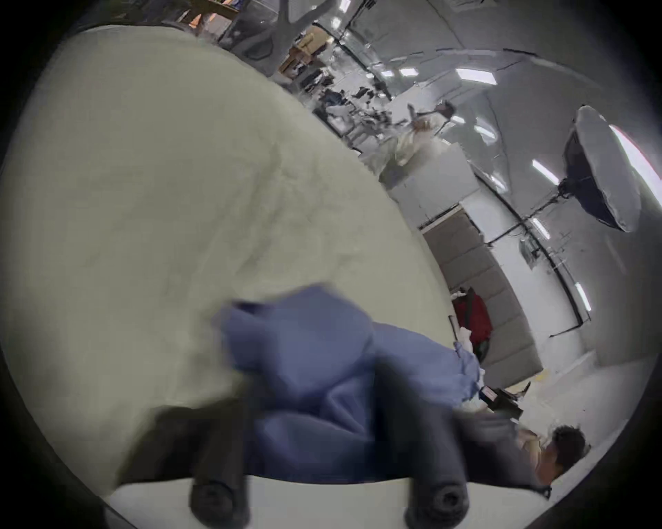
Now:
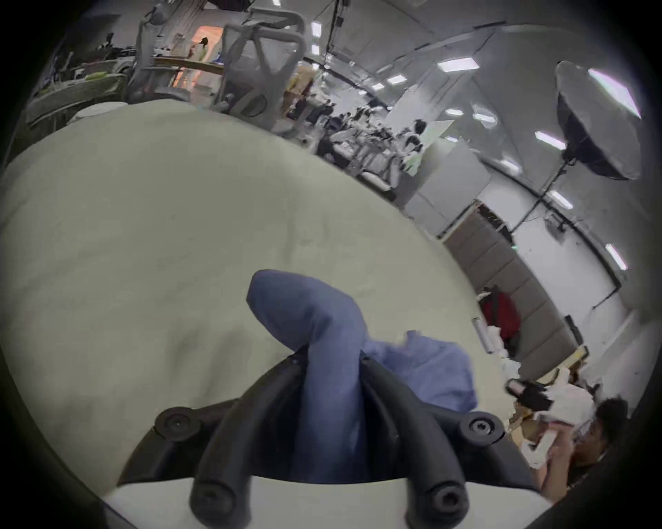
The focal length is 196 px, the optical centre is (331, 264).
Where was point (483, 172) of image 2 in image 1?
[472, 181]
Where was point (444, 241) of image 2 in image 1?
[424, 233]
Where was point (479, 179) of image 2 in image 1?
[466, 186]
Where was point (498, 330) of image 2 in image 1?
[468, 332]
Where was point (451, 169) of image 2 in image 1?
[441, 169]
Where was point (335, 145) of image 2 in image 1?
[330, 116]
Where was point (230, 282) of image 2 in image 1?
[161, 196]
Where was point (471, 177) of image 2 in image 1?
[459, 181]
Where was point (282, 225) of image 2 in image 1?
[262, 152]
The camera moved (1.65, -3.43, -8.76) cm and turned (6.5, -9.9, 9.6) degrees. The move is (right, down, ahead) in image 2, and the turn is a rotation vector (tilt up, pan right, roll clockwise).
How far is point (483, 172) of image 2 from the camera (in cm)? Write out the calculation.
Same point in image 1: (472, 181)
Lens distortion: too large to triangulate
Depth ≈ 248.1 cm
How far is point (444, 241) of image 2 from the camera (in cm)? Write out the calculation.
Same point in image 1: (424, 233)
Lens distortion: too large to triangulate
Depth ≈ 127.2 cm
